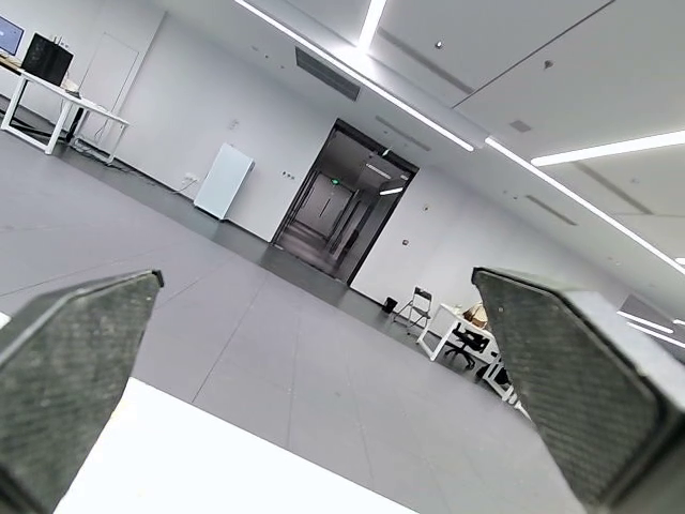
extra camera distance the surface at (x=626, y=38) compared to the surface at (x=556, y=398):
185.6cm.
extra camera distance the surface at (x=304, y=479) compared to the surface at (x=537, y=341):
34.1cm.
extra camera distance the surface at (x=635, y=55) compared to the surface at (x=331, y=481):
156.5cm.
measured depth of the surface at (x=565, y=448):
6.2cm.
